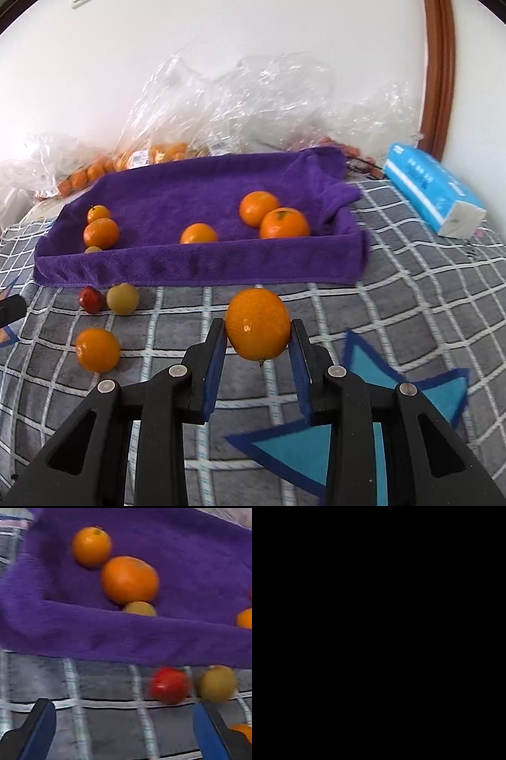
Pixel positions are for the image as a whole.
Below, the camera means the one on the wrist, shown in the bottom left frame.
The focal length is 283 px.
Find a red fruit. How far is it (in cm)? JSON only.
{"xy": [169, 684], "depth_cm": 16.4}
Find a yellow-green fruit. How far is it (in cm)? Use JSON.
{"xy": [218, 684], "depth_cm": 17.6}
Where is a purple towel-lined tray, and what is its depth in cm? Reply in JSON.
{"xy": [176, 644], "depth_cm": 17.9}
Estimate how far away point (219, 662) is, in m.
0.204
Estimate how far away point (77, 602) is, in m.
0.197
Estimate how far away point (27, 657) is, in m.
0.160
